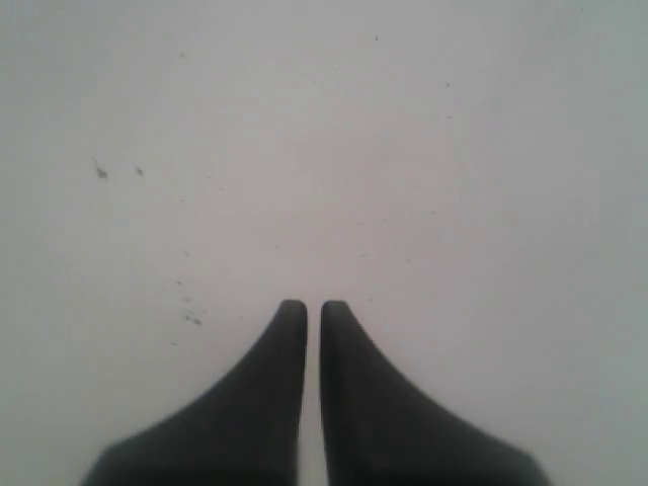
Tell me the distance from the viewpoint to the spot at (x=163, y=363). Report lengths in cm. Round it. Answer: 43 cm.
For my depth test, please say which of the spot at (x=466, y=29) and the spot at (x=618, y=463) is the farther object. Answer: The spot at (x=618, y=463).
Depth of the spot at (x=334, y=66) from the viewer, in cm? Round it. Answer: 37 cm.
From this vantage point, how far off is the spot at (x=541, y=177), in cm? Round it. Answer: 41 cm.
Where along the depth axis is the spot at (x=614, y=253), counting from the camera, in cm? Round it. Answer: 43 cm.
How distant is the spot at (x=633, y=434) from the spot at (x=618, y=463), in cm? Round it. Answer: 4 cm.
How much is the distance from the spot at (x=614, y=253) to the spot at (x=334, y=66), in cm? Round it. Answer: 29 cm.
